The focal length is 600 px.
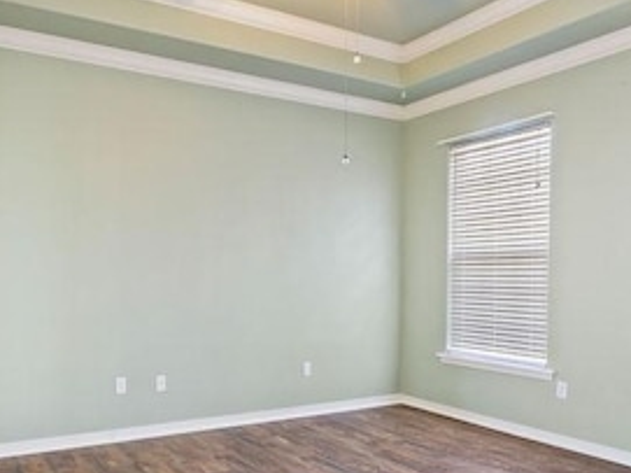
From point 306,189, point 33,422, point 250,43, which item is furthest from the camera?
point 306,189

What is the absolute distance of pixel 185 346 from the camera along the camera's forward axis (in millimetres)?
4254

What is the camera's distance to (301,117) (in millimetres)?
5030

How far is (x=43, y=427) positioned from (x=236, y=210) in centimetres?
208

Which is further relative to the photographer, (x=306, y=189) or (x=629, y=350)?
(x=306, y=189)

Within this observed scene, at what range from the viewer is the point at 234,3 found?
4.10 m

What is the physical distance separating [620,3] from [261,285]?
288cm

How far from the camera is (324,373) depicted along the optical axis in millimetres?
5013

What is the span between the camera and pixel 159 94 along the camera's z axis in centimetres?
426

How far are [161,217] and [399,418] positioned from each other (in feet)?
8.23

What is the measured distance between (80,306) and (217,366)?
45.2 inches

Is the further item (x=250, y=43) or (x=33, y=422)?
(x=250, y=43)

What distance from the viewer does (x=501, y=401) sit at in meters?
4.64

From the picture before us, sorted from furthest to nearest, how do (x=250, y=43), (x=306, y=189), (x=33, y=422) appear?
(x=306, y=189)
(x=250, y=43)
(x=33, y=422)

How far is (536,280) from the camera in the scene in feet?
15.0

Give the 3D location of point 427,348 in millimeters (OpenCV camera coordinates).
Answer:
(930, 1000, 5297)

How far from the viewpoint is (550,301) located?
4432 mm

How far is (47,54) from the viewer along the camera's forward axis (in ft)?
12.5

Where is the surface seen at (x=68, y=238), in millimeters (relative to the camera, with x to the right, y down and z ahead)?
(-1662, 24, 3798)

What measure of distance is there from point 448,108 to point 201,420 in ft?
10.7

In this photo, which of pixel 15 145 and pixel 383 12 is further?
pixel 383 12

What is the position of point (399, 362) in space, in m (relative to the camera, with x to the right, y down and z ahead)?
(0.72, 1.18, 5.52)

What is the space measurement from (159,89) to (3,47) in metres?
1.05
